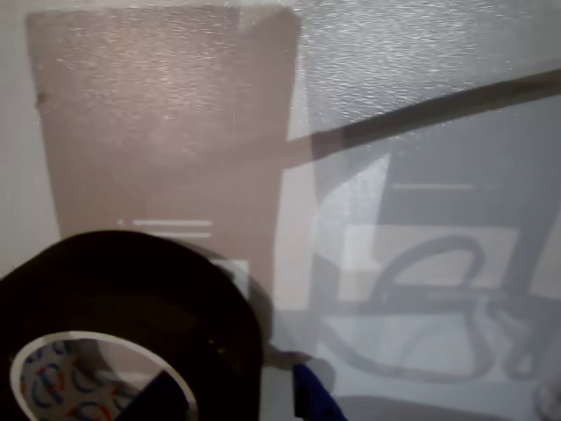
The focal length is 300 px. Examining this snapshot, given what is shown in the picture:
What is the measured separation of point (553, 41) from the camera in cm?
6.6
